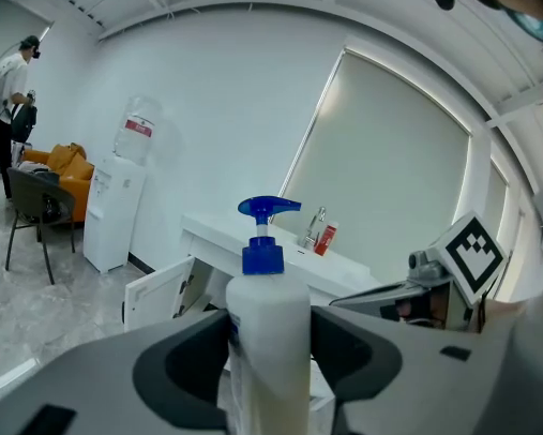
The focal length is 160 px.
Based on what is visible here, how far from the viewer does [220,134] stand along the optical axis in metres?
1.066

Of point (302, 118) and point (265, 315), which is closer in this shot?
point (265, 315)

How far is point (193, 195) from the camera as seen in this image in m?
1.071

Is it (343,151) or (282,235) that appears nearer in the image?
(282,235)

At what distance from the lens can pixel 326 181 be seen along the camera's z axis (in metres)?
1.167

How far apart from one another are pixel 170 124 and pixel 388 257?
80.88 inches

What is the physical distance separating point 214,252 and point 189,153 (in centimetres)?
88.2

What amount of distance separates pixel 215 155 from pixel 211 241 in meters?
0.780

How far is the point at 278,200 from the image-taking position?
12.5cm

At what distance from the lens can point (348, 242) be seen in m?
1.163

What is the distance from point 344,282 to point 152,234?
1.306 m

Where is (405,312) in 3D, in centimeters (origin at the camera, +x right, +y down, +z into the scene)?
(13.8, 9.5, 12.2)

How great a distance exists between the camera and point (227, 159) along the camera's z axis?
1.071m

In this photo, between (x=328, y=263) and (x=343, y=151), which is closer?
(x=328, y=263)

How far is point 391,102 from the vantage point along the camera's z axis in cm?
113.8

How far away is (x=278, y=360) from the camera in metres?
0.079

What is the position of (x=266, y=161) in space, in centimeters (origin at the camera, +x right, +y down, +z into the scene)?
(-3.6, -38.5, 107.7)

